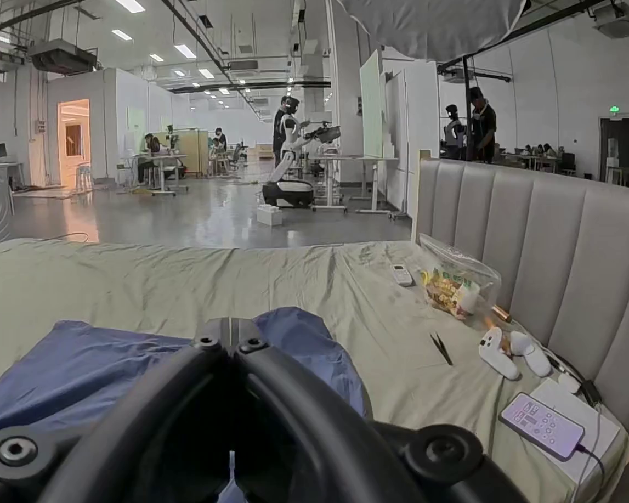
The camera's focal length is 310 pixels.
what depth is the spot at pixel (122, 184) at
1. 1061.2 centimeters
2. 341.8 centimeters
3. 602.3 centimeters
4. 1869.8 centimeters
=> 3
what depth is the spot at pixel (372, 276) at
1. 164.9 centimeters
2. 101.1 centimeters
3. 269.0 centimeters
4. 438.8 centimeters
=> 2
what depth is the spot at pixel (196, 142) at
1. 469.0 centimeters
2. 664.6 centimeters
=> 2
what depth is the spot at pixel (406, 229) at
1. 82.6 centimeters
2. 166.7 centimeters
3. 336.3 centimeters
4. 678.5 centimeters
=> 3
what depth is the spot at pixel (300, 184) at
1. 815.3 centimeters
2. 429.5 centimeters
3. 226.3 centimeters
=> 2
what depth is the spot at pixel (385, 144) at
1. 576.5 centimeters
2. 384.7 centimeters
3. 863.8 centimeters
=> 2
